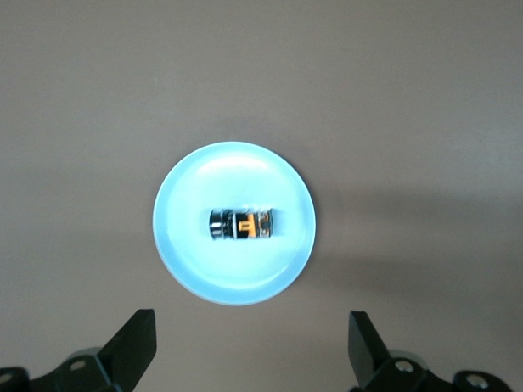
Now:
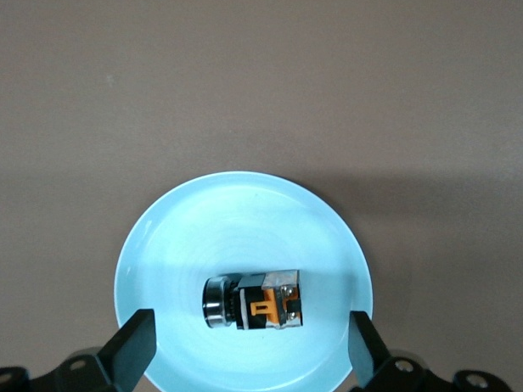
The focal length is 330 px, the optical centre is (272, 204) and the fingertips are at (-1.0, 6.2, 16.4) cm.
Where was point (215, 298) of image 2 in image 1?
[217, 220]
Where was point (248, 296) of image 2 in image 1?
[237, 218]
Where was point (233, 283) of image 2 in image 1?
[229, 212]
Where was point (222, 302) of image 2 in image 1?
[221, 223]
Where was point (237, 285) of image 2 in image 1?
[231, 212]
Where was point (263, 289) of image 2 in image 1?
[247, 214]
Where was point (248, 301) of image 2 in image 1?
[237, 220]
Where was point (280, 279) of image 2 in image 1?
[258, 210]
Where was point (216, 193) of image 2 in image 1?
[220, 156]
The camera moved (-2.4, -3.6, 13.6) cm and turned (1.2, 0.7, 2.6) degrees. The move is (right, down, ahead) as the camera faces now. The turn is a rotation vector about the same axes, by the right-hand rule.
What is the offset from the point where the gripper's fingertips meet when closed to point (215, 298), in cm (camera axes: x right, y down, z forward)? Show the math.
Match in image 1: (217, 220)
Lens distortion: small
With the camera's turn undone = (217, 220) rotated by (-1.2, -0.7, -2.6) degrees = (214, 230)
Shift in y = 230 − 298 = -68 px
Pixels from centre = 230 − 204 = 26 px
Depth = (focal length × move down − pixels from centre × move ahead) / shift = (330 × (-3.6) − 26 × 13.6) / (-68) = (-1188 − 353.6) / (-68) = -1541.6 / (-68) = 22.7 cm
Right of the camera = (x − centre x) × depth / focal length = (215 − 272) × 22.7 / 330 = -3.9 cm
Down from the camera = (y − centre y) × depth / focal length = (298 − 204) × 22.7 / 330 = 6.5 cm
Offset = (right, down, depth) − fingertips = (-3.9, 6.5, 22.7) − (-1.0, 6.2, 16.4) = (-2.9, 0.3, 6.3) cm
Would the fingertips close on that exact spot? no
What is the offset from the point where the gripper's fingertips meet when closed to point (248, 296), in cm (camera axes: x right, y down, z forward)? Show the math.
Match in image 1: (237, 218)
Lens distortion: small
With the camera's turn undone = (237, 218) rotated by (-1.2, -0.7, -2.6) degrees = (234, 227)
Shift in y = 227 − 296 = -69 px
Pixels from centre = 227 − 204 = 23 px
Depth = (focal length × move down − pixels from centre × move ahead) / shift = (330 × (-3.6) − 23 × 13.6) / (-69) = (-1188 − 312.8) / (-69) = -1500.8 / (-69) = 21.8 cm
Right of the camera = (x − centre x) × depth / focal length = (248 − 272) × 21.8 / 330 = -1.6 cm
Down from the camera = (y − centre y) × depth / focal length = (296 − 204) × 21.8 / 330 = 6.1 cm
Offset = (right, down, depth) − fingertips = (-1.6, 6.1, 21.8) − (-1.0, 6.2, 16.4) = (-0.6, -0.1, 5.4) cm
Would the fingertips close on that exact spot? no
